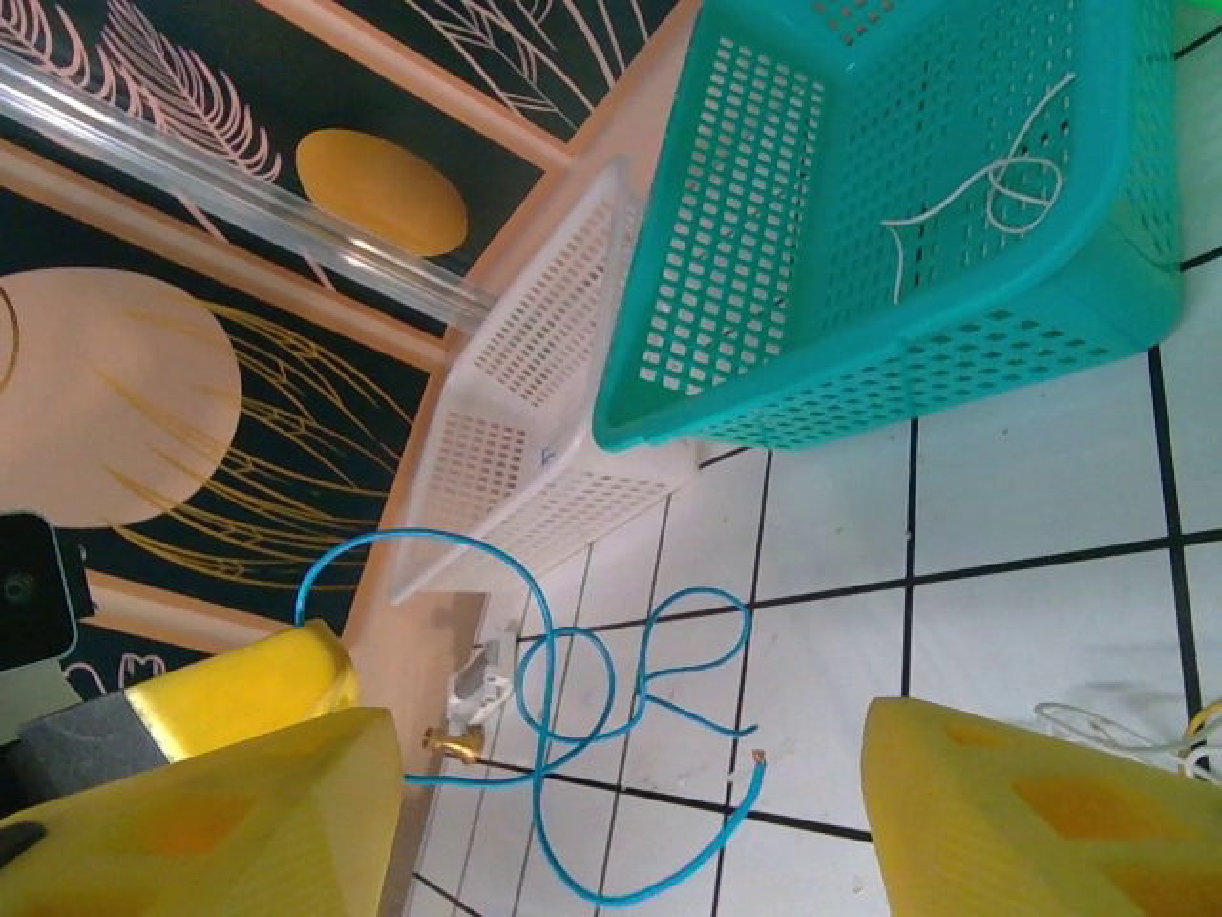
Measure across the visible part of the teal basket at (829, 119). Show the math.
Actual size: about 25.2 cm
Opposite edges: (644, 224), (1177, 224)
Apparent size = 1177 - 644 = 533 px
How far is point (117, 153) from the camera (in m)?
0.73
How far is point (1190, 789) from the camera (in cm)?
6.7
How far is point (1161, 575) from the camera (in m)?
0.23
